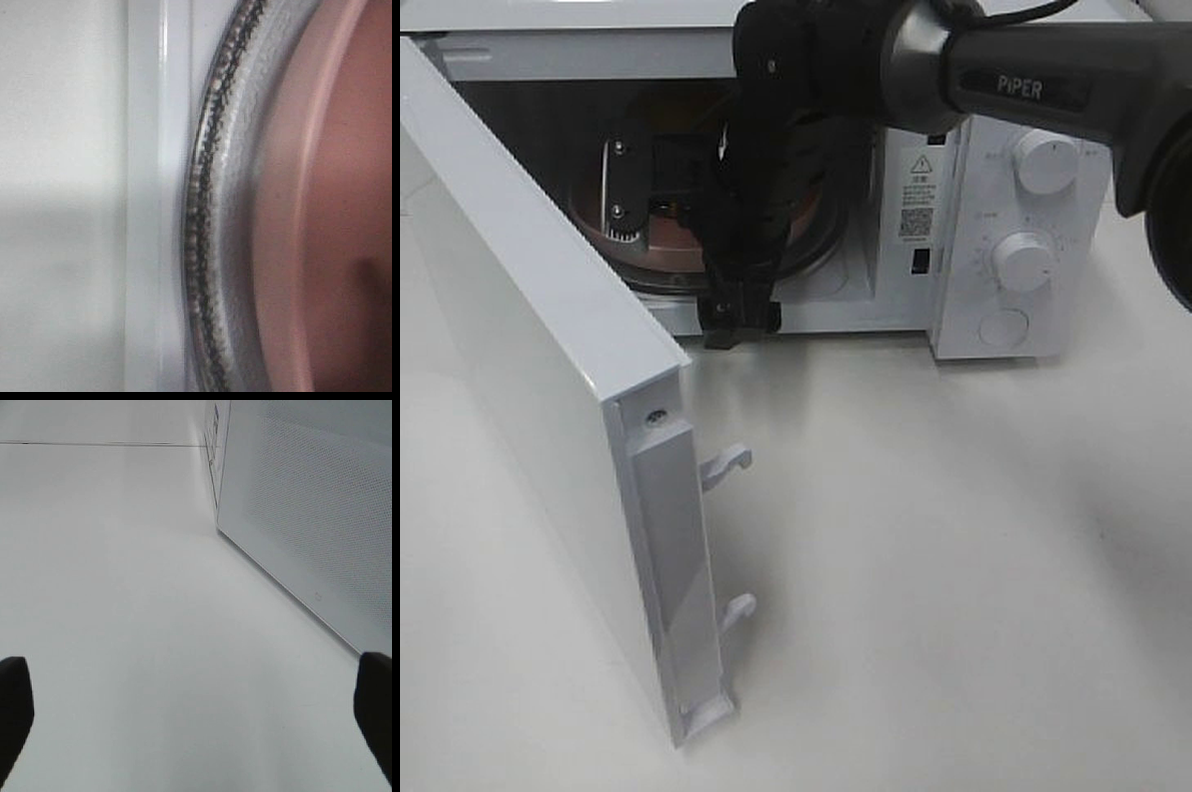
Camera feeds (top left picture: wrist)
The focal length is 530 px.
TCP correction for the pinkish plate at x=359, y=149 - right by 46 millimetres; up by 27 millimetres
the pinkish plate at x=359, y=149 forward offset from the gripper tips along the gripper's axis - 34 millimetres
